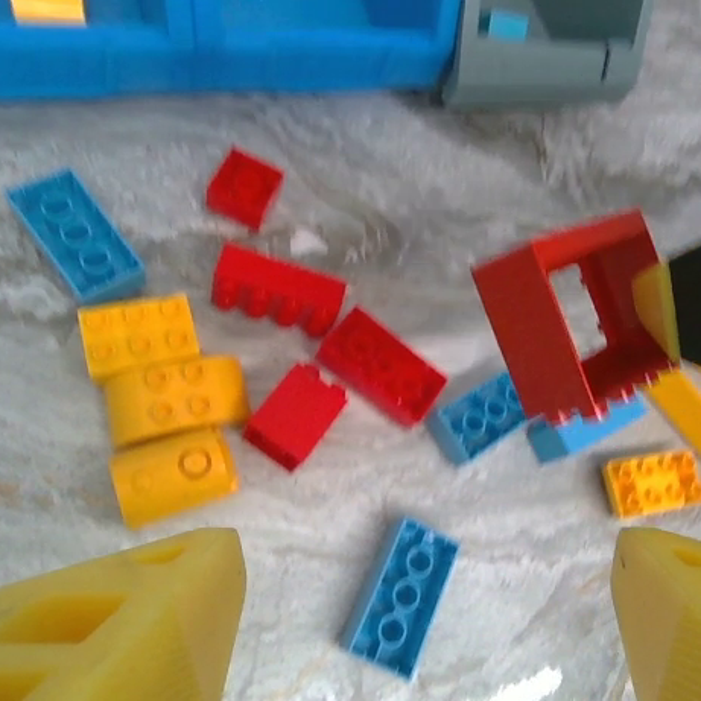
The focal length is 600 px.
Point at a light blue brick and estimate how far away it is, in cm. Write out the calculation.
Pixel: (400, 596)
Edges: (374, 663), (433, 531)
Size in the image = √((433 - 374)² + (663 - 531)²) = 145 px
Physical size ≈ 6.2 cm
Depth = focal length · physical size / size in the image = 600 · 6.2 / 145 = 25.7 cm
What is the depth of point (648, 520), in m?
0.357
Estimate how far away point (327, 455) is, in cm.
30.3
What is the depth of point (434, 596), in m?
0.276
